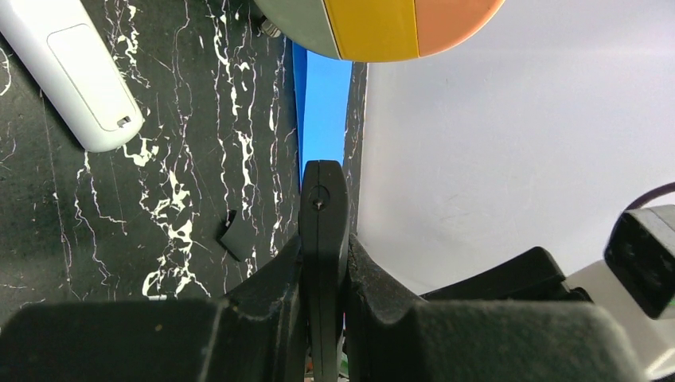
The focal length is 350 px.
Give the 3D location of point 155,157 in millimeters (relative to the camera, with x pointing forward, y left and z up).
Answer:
(280, 144, 30)

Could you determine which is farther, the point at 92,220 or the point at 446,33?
the point at 446,33

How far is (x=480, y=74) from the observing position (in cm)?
68.5

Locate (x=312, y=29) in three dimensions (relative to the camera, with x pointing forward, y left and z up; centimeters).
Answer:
(33.3, 1.8, 16.0)

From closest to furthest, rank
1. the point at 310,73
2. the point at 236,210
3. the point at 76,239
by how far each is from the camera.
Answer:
the point at 76,239 → the point at 236,210 → the point at 310,73

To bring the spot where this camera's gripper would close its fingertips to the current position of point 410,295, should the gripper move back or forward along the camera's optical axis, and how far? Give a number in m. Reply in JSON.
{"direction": "back", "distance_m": 0.071}

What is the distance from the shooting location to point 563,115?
0.635 meters

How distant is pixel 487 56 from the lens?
674mm

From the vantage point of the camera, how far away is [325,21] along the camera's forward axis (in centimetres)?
32.0

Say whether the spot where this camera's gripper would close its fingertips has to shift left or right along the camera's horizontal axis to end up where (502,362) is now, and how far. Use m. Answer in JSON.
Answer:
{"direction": "right", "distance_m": 0.017}

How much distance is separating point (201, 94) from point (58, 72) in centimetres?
12.9

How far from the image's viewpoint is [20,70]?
0.192 m

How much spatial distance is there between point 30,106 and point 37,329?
0.762 ft

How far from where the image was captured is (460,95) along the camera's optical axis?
0.708m

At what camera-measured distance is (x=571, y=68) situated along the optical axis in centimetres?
61.7

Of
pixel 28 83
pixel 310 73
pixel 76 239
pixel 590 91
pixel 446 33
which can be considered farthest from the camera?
pixel 590 91

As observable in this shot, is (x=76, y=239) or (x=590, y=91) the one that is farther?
(x=590, y=91)

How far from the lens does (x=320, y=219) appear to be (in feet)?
0.295

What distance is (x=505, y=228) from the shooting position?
2.355ft

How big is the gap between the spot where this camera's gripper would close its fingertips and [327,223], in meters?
0.061

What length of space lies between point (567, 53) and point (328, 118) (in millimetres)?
461

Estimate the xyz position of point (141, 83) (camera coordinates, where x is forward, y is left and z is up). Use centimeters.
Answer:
(26.0, 14.5, 8.5)

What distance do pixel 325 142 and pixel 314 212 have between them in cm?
47.5

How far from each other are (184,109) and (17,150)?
0.127m

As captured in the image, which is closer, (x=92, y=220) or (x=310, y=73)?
(x=92, y=220)

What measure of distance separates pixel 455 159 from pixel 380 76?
24.9 cm

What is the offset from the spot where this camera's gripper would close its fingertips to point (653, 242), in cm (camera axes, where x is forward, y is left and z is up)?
(1.3, -15.7, -0.5)
